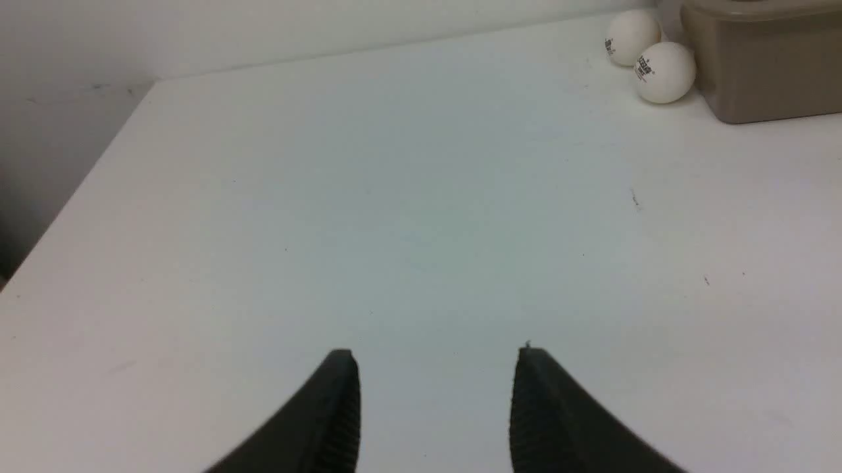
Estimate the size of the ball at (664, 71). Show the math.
Real size ≈ 4.0 cm
Edge pixels: (661, 43), (669, 101)
Size in the image = √((669 - 661)² + (101 - 43)²) = 59 px
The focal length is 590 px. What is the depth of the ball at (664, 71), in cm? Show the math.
Depth = focal length × real size / size in the image = 590 × 4.0 / 59 = 40.0 cm
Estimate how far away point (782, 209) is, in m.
0.327
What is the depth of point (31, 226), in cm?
69.8
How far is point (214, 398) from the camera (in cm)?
28.3
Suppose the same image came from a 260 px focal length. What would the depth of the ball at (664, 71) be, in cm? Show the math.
Depth = focal length × real size / size in the image = 260 × 4.0 / 59 = 17.6 cm
